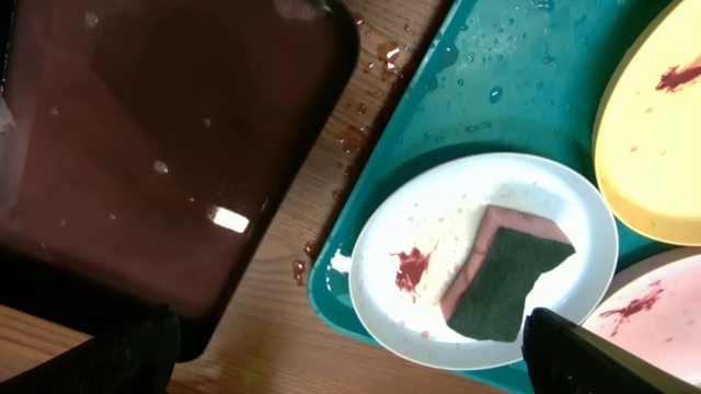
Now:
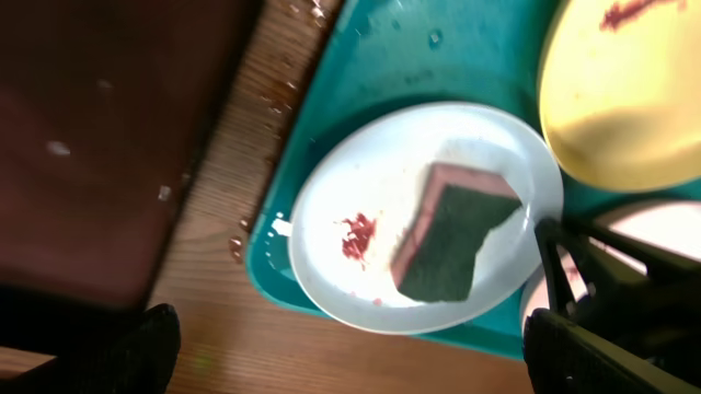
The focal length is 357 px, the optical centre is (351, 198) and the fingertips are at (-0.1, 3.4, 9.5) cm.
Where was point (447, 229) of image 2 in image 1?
[499, 269]
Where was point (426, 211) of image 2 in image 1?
[479, 250]
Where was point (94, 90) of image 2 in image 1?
[199, 125]
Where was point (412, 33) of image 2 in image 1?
[474, 89]
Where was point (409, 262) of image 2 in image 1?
[459, 297]
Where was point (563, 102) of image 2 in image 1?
[618, 154]
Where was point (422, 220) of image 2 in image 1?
[474, 258]
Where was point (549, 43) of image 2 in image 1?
[606, 98]
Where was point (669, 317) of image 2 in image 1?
out of view
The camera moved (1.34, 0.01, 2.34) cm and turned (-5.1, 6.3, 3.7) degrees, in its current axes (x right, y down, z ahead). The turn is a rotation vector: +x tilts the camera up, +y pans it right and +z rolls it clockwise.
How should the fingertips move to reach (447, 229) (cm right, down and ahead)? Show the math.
Same point in image 1: (499, 269)
Lens distortion: small
With the camera's turn undone = (499, 269) rotated by (5.1, -6.3, -3.7) degrees = (456, 226)
Parallax in x = 456 − 447 = 9 px, too small to triangulate
Estimated depth ≈ 22.7 cm
Right of the camera = (x − centre x) × depth / focal length = (447 − 351) × 22.7 / 357 = 6.1 cm
Down from the camera = (y − centre y) × depth / focal length = (229 − 198) × 22.7 / 357 = 2.0 cm
From the fingertips = (right, down, depth) − fingertips = (6.1, 2.0, 22.7) − (-0.1, 3.4, 9.5) = (6.2, -1.4, 13.2) cm
Between the fingers? no
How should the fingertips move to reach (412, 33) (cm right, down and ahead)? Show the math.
Same point in image 1: (474, 89)
Lens distortion: small
With the camera's turn undone = (474, 89) rotated by (5.1, -6.3, -3.7) degrees = (427, 51)
Parallax in y = 51 − 33 = 18 px
Pixels from centre = 51 − 198 = -147 px
Depth = (focal length × move down − pixels from centre × move ahead) / parallax = (357 × 0.01 − (-147) × 2.34) / 18 = (3.57 − (-343.98)) / 18 = 347.55 / 18 = 19.3 cm
Right of the camera = (x − centre x) × depth / focal length = (412 − 351) × 19.3 / 357 = 3.3 cm
Down from the camera = (y − centre y) × depth / focal length = (33 − 198) × 19.3 / 357 = -8.9 cm
From the fingertips = (right, down, depth) − fingertips = (3.3, -8.9, 19.3) − (-0.1, 3.4, 9.5) = (3.4, -12.3, 9.8) cm
Between the fingers? no
